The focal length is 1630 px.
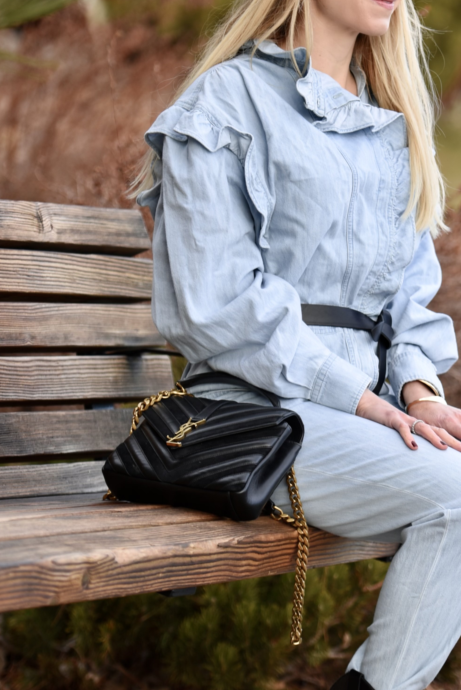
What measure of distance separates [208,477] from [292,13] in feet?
3.18

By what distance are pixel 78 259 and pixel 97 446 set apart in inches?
15.2

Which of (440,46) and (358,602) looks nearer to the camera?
(358,602)

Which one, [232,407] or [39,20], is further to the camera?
[39,20]

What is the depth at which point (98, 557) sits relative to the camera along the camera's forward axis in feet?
7.91

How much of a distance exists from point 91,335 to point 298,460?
2.24 feet

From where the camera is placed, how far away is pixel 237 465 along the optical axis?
2691 millimetres

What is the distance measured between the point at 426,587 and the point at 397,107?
40.3 inches

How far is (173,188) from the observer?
2.91 m

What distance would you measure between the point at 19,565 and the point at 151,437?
22.7 inches

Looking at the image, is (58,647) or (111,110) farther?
(111,110)

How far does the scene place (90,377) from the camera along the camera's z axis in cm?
333

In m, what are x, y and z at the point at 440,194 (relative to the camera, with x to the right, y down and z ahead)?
(0.42, -0.30, 3.25)

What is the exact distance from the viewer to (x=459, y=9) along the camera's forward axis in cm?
1485

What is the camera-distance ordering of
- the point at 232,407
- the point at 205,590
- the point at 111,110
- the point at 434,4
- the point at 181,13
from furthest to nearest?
the point at 434,4 > the point at 181,13 > the point at 111,110 > the point at 205,590 > the point at 232,407

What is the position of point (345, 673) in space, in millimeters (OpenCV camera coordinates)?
(200, 573, 2835)

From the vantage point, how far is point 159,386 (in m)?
3.49

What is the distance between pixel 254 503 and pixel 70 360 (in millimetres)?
743

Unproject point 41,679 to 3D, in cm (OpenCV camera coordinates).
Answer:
(-44, 78, 382)

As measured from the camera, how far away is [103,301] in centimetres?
342

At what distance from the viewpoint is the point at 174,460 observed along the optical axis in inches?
109

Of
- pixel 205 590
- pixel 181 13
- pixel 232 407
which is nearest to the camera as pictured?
pixel 232 407

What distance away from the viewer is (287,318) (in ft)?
9.31
